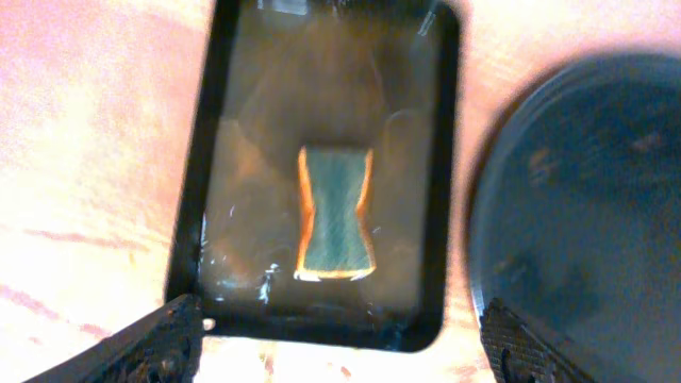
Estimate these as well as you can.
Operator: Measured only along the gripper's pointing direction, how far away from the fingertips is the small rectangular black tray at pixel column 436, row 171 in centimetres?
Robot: 18.7 cm.
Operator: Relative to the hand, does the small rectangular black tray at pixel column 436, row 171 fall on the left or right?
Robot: Right.
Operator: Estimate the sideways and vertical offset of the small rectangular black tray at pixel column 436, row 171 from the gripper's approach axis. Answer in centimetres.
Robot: Right by 7.6 cm and down by 3.5 cm.
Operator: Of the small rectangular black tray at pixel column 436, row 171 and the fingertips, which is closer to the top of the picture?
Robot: The small rectangular black tray at pixel column 436, row 171.
